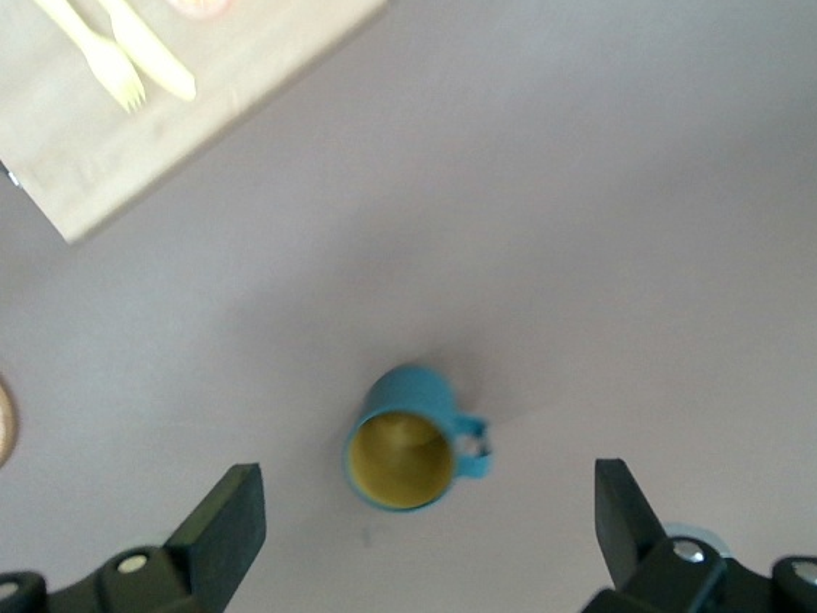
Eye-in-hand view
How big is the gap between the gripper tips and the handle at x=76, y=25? Close to 0.444 metres.
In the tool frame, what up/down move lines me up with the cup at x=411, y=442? Move 0.118 metres down.
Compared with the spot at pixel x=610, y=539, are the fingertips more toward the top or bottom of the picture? The fingertips are closer to the top edge than the spot at pixel x=610, y=539.
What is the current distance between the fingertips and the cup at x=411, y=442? Around 0.310 metres to the cup at x=411, y=442.
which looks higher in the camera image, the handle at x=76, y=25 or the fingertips The handle at x=76, y=25 is higher in the camera image.
